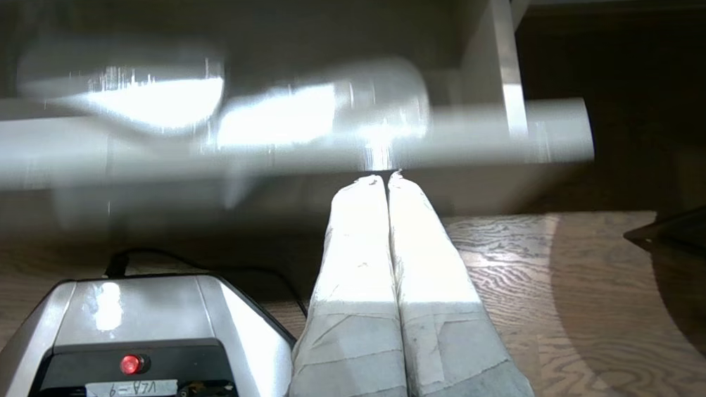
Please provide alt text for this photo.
A wrist-camera view shows two pale, wrapped gripper fingers in front of a motion-blurred, light-coloured structure, with a wood-grain surface below and a grey device bearing a red button at the lower left.
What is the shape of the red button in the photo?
The red button is round.
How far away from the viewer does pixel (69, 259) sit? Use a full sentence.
Seen from the camera, pixel (69, 259) lies at a depth of 91.4 centimeters.
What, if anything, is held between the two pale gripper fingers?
The two fingers appear to be closed against each other, with no object visible between them.
